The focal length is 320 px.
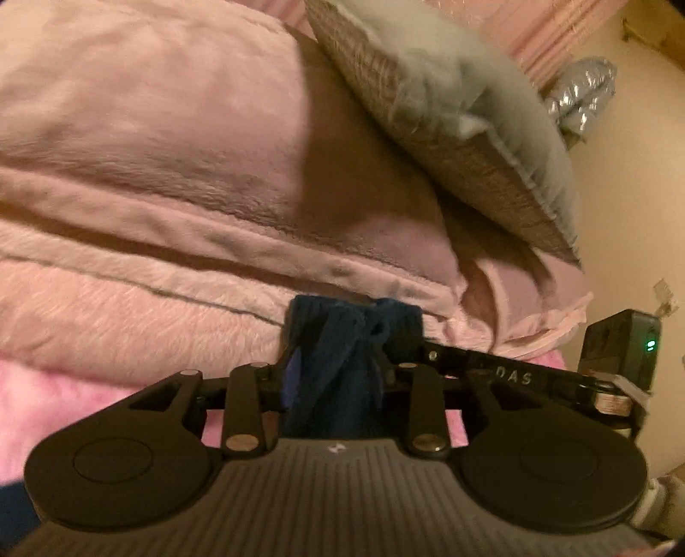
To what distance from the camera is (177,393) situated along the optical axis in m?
0.076

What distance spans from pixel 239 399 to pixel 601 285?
170.2 centimetres

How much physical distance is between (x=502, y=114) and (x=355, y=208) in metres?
0.104

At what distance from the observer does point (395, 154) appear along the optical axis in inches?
8.42

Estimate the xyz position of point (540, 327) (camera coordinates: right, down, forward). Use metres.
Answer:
(0.267, 0.069, 0.357)

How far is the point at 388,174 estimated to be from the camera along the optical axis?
0.205 metres

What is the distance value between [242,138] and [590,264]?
5.566ft

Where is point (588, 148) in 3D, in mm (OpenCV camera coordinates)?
(1352, -686, 1226)

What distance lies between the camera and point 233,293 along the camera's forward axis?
17.0cm

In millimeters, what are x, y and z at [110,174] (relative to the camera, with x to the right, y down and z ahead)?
(-100, -44, 110)

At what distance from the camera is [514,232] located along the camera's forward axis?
31.6 cm

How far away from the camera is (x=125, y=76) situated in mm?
104

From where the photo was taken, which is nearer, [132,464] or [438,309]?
[132,464]

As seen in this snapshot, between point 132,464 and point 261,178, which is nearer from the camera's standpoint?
point 132,464

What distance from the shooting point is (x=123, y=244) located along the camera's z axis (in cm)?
13.3

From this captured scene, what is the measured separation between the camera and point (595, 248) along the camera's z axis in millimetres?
1205

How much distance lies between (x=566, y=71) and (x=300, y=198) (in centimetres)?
169.0

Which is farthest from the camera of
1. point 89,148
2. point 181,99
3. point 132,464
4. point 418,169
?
point 418,169

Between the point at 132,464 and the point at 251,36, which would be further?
the point at 251,36

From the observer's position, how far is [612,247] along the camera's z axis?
1.126m

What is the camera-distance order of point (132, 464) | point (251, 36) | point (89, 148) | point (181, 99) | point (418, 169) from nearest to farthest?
point (132, 464) → point (89, 148) → point (181, 99) → point (251, 36) → point (418, 169)

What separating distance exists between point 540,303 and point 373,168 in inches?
12.00

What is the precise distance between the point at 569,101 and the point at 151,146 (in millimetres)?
1672
